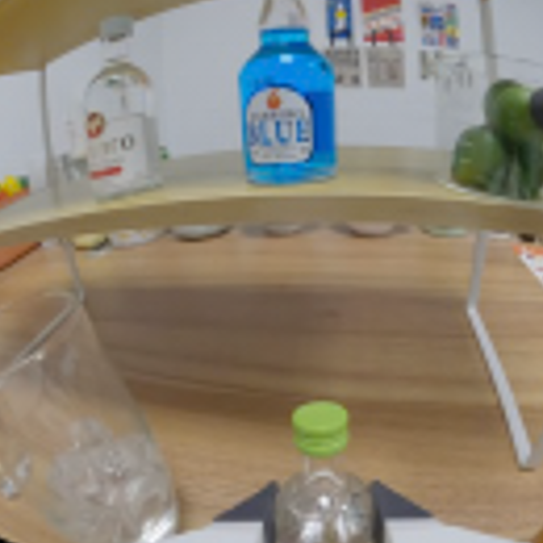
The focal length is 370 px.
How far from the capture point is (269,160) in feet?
0.46

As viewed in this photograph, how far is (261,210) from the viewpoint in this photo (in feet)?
0.43

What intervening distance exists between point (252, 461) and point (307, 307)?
0.633 feet

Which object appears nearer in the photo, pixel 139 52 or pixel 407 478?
pixel 407 478

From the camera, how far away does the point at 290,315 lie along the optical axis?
0.36 metres

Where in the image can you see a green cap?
(319, 428)

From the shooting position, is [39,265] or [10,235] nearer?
[10,235]

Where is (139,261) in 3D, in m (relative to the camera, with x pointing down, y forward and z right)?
(-0.020, 0.549, -0.207)

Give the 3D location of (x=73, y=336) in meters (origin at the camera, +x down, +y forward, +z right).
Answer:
(0.019, 0.103, -0.064)

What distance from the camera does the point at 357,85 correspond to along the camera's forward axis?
1.66m

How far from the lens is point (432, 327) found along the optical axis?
0.31 metres

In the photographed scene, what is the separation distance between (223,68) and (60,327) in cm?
202.0

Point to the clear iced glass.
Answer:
(64, 423)

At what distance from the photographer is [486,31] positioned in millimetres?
215

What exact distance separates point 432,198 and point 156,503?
0.17 meters

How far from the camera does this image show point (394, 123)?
1.69m

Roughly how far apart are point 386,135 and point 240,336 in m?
1.70

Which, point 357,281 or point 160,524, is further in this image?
point 357,281

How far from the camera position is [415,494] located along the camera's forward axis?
164 mm
